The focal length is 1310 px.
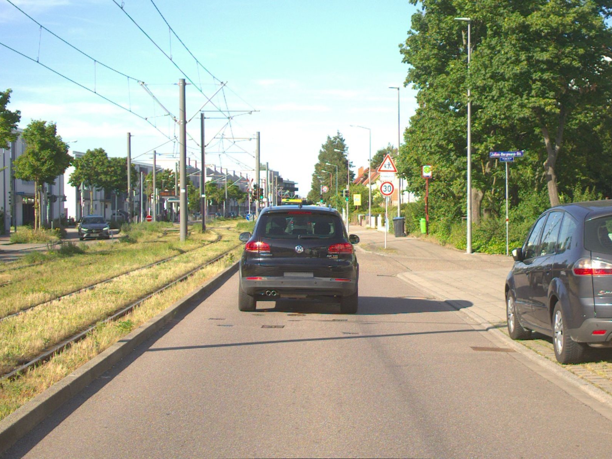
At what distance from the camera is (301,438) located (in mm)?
9002

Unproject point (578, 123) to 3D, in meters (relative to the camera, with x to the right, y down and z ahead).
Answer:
(10.40, -4.02, 49.95)

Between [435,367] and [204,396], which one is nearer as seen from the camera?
[204,396]

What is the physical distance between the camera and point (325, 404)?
10561 mm

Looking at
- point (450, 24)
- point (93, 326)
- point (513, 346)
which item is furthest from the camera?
point (450, 24)

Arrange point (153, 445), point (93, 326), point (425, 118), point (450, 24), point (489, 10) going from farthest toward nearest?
1. point (425, 118)
2. point (450, 24)
3. point (489, 10)
4. point (93, 326)
5. point (153, 445)

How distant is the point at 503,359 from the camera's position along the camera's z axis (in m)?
14.1

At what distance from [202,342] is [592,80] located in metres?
33.1

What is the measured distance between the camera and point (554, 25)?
144ft

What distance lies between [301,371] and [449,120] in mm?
38658

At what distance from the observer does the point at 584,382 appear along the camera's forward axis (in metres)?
12.1

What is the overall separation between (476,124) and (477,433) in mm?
41418

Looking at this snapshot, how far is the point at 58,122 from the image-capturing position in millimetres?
70629

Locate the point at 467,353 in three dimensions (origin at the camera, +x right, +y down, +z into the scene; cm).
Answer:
(179, 137, 1451)

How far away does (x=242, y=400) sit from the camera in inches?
423

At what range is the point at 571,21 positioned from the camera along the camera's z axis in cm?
4378

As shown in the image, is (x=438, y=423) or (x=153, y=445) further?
(x=438, y=423)

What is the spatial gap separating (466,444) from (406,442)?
0.43 meters

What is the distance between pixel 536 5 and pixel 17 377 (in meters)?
35.7

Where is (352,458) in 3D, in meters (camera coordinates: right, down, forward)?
(0.29, 1.43, 8.24)

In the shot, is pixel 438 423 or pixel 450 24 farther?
pixel 450 24

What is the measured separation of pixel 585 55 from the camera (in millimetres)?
44315

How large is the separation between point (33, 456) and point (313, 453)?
1.77 m
